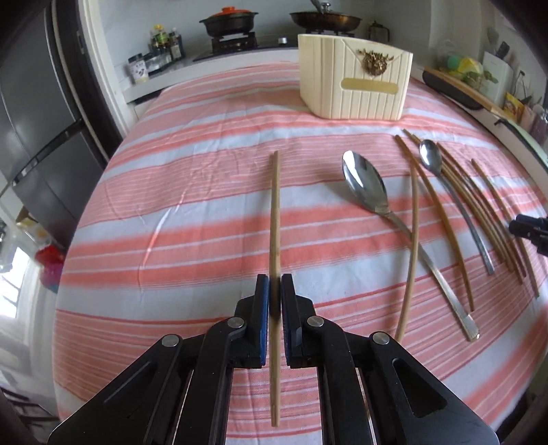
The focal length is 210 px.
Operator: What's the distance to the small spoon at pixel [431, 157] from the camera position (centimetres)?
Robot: 19.4 cm
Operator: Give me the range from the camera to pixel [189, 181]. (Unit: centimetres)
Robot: 20.8 cm
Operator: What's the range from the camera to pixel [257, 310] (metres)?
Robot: 0.084 m
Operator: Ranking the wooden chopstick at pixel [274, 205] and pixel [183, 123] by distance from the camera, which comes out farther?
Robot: Pixel [183, 123]
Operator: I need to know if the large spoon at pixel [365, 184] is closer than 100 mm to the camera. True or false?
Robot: False
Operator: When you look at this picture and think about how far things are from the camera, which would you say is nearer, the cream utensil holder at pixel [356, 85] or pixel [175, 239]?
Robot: Pixel [175, 239]
